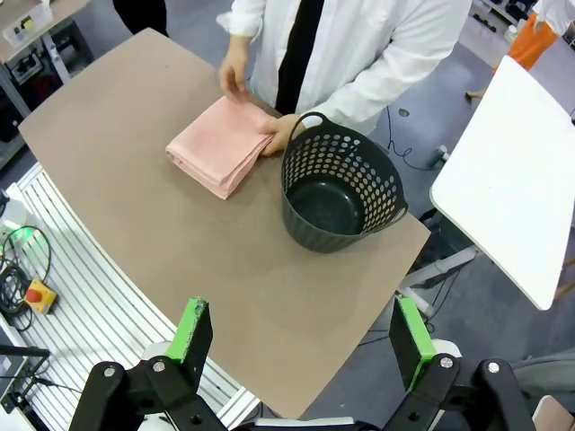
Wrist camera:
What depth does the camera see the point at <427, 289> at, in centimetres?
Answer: 168.6 centimetres
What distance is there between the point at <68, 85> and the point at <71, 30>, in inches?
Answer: 58.0 inches
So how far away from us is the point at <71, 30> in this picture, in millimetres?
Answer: 1662 millimetres
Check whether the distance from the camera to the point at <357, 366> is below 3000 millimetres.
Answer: yes
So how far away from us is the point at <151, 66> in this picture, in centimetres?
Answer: 90.8 centimetres
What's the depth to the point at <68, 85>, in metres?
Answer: 0.849 metres
